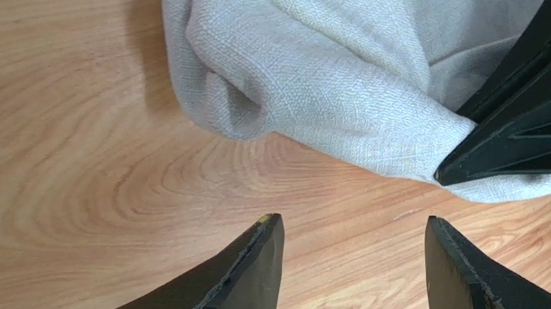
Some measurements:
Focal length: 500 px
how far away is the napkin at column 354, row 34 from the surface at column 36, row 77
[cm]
11.1 cm
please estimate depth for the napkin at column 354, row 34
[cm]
19.7 cm
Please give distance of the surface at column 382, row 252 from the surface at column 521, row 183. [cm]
7.5 cm
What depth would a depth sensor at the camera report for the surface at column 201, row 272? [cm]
10.1 cm
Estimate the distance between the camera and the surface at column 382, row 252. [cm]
23.7 cm
